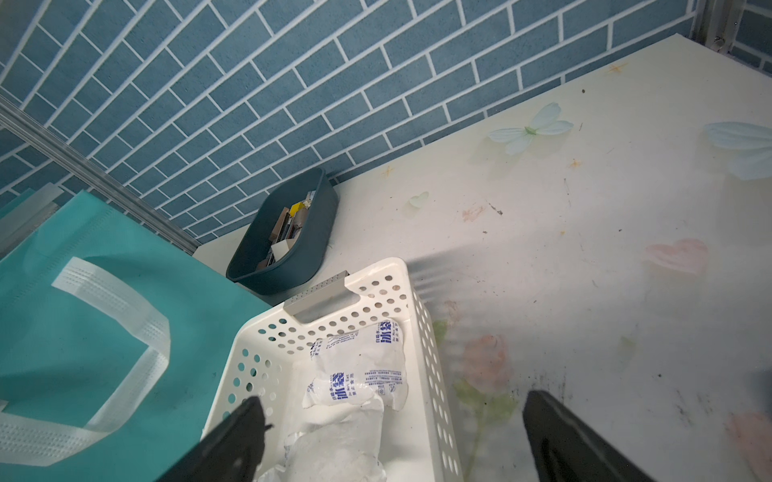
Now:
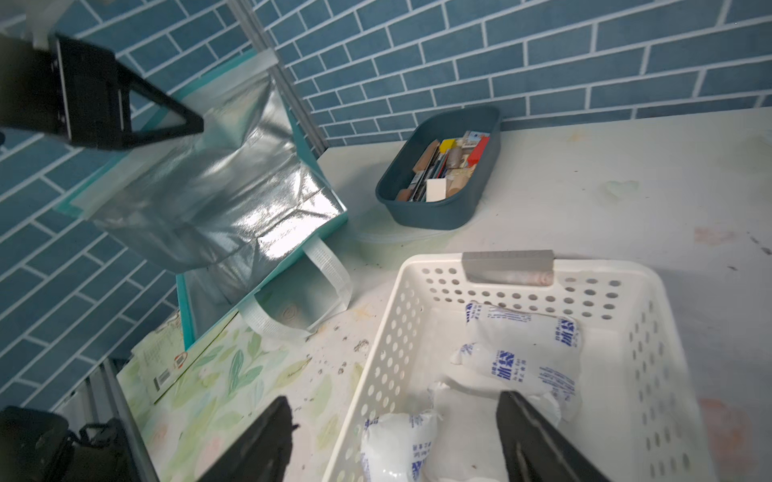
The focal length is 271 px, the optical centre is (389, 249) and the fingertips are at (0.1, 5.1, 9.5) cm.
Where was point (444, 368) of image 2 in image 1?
[305, 416]
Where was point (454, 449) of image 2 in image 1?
out of view
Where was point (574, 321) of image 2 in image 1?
[391, 319]
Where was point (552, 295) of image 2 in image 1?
[366, 306]
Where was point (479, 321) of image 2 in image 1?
[318, 356]
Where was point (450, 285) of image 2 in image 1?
[290, 335]
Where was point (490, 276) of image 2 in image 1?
[316, 311]
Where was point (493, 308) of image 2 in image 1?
[332, 338]
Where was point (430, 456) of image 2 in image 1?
out of view
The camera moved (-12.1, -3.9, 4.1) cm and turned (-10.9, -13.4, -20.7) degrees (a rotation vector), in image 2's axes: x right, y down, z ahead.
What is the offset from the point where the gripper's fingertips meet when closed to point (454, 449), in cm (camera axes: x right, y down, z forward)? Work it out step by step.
In image 1: out of view, so can't triangulate
Depth ≈ 21.5 cm
Right of the camera ≈ 5.1 cm
Down from the camera ≈ 14.8 cm
Offset = (right, down, depth) − fingertips = (5.1, 14.8, 21.5) − (0.1, 5.1, 9.5) = (5.0, 9.7, 12.0) cm
Would closing now pinch that exact spot? no
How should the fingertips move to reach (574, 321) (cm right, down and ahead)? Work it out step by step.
In image 1: (391, 319)
Lens distortion: small
Without the rotation = (391, 319) rotated by (10.9, 13.4, 20.7) degrees = (438, 275)
Shift in x = 438 − 574 = -136 px
Pixels from centre = 438 − 389 = 49 px
Depth = (focal length × move right − pixels from centre × move ahead) / shift = (271 × (-12.1) − 49 × 4.1) / (-136) = (-3279.1 − 200.9) / (-136) = -3480 / (-136) = 25.6 cm
Right of the camera ≈ 17.4 cm
Down from the camera ≈ 6.3 cm
Offset = (right, down, depth) − fingertips = (17.4, 6.3, 25.6) − (0.1, 5.1, 9.5) = (17.3, 1.2, 16.1) cm
Would closing now pinch that exact spot? no
